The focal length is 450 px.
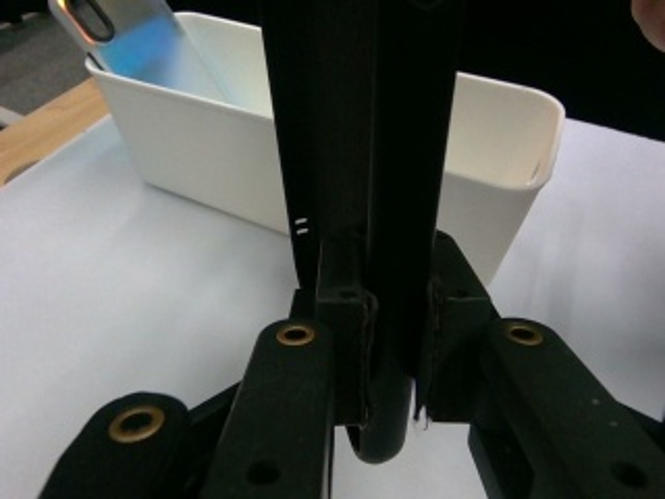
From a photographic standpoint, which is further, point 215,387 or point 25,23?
point 25,23

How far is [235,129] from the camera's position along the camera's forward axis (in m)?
0.252

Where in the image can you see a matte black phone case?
(368, 156)

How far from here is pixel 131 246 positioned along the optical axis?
30.3 cm

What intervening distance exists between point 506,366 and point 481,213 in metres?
0.162

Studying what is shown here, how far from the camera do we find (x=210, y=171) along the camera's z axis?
0.291m

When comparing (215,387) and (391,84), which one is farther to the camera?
(215,387)

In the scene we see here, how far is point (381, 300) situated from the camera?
0.081m

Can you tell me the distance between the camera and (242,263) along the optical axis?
295mm

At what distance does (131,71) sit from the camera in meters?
0.291

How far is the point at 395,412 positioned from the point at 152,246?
253 millimetres

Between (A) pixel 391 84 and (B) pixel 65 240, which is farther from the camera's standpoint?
(B) pixel 65 240

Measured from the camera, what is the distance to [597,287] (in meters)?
0.286

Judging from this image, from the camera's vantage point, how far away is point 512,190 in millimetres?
200

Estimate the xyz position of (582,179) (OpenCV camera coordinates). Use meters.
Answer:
(0.201, -0.056, 0.357)

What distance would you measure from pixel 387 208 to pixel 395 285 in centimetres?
1.5

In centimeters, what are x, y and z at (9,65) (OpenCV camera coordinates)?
(-126.6, -72.2, 178.1)
